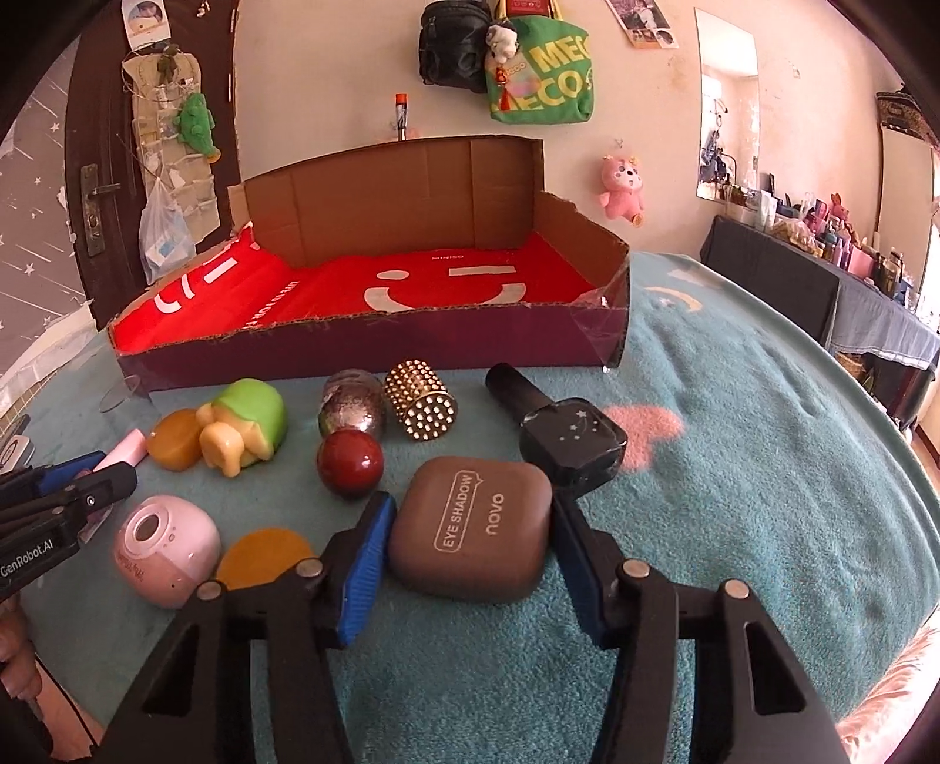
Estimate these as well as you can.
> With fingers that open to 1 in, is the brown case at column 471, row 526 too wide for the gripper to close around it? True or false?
true
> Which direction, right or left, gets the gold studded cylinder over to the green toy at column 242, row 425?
left
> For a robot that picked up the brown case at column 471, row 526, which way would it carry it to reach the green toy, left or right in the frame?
left
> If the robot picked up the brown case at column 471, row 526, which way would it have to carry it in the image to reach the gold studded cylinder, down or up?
up
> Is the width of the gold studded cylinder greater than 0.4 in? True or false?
true
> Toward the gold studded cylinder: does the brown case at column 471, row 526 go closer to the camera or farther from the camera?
farther
